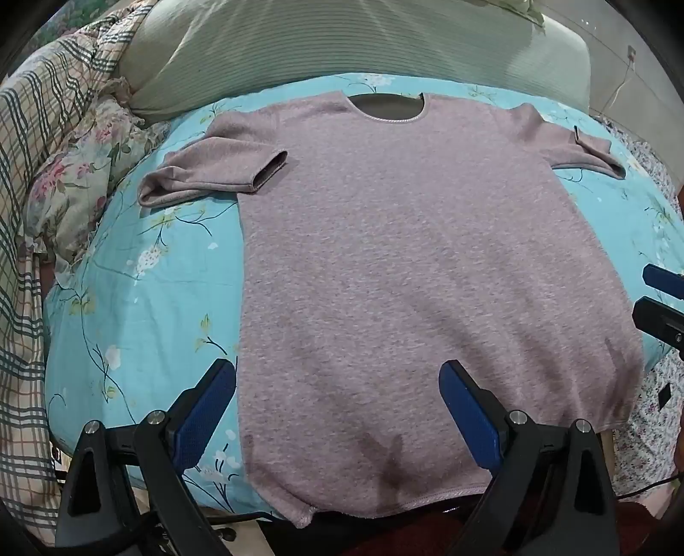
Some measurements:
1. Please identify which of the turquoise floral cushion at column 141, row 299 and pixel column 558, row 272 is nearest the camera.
pixel column 558, row 272
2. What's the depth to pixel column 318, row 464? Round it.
~6 inches
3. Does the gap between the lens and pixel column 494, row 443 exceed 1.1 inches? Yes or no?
yes
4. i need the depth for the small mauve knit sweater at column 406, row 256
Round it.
~9 inches
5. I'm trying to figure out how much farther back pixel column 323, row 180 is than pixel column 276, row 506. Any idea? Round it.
~6 inches
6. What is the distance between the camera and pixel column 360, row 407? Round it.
~7 inches
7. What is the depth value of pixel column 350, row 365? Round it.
~8 inches
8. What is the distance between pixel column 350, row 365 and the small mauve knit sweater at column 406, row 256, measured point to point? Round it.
~4 inches
